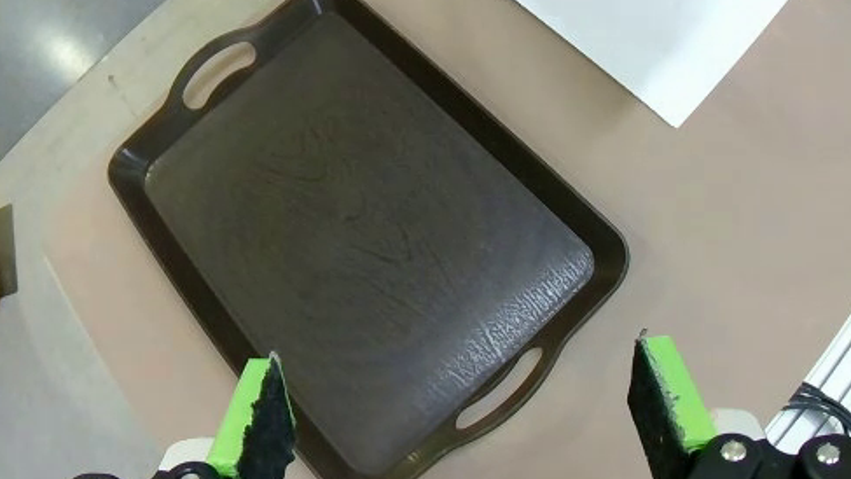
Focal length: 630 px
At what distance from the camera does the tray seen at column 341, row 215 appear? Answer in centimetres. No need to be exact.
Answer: 52cm.
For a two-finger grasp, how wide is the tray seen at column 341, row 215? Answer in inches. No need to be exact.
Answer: Close to 11in.
